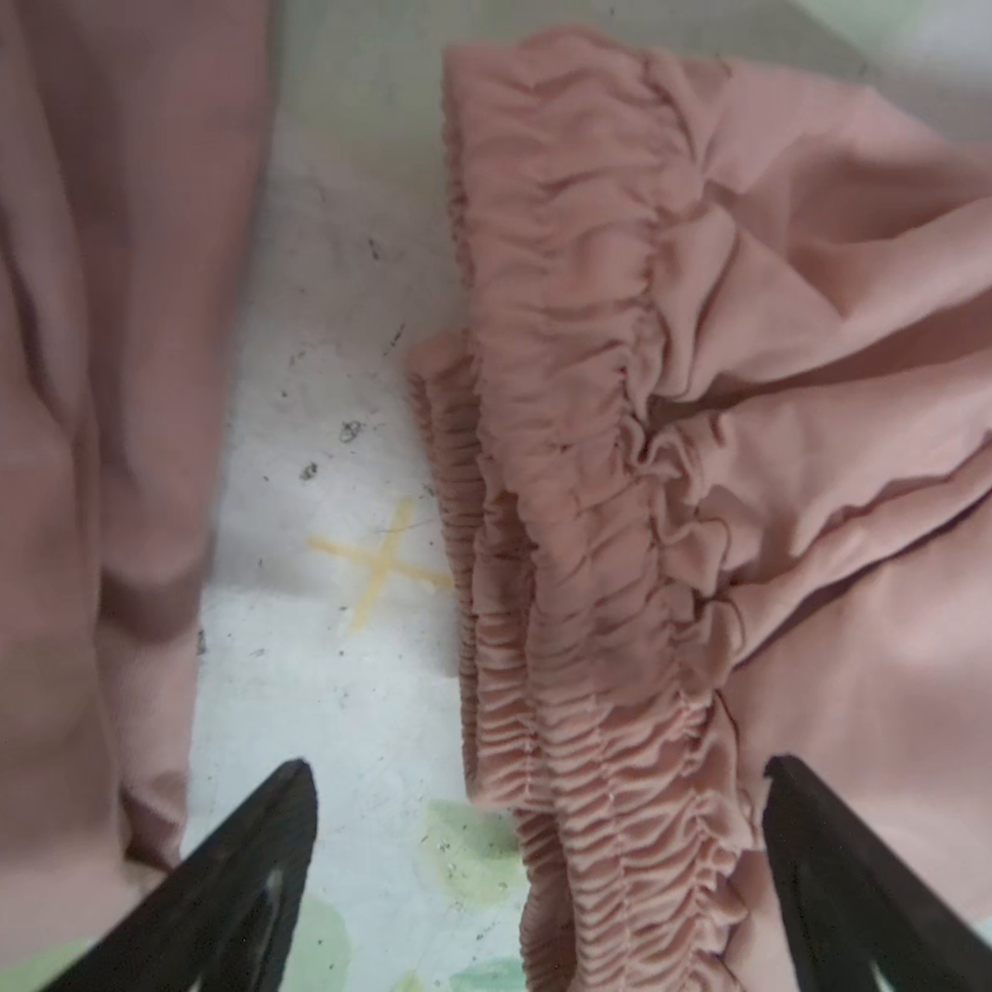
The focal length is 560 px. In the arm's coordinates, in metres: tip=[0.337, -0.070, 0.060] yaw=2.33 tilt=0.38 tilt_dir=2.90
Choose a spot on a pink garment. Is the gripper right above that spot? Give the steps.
Pink garment: pixel (15, 156)
Spot straight below the gripper: (516, 744)
Error right in the image ~ -0.063 m
Error up in the image ~ 0.092 m
Image right, in the arm's axes = (cos(yaw), sin(yaw)) = (cos(2.33), sin(2.33)) = (-0.688, 0.725)
Image up, in the arm's axes = (-sin(yaw), cos(yaw)) = (-0.725, -0.688)
Move = error right * image right + error up * image up = -0.063 * (-0.688, 0.725) + 0.092 * (-0.725, -0.688) = (-0.023, -0.109) m
Goal = tip + move = (0.337, -0.070) + (-0.023, -0.109) = (0.314, -0.179) m
Distance to move = sqrt((-0.023)**2 + (-0.109)**2) = 0.111 m
Lined up (within 0.02 m)? 0.111 >= 0.02, so no
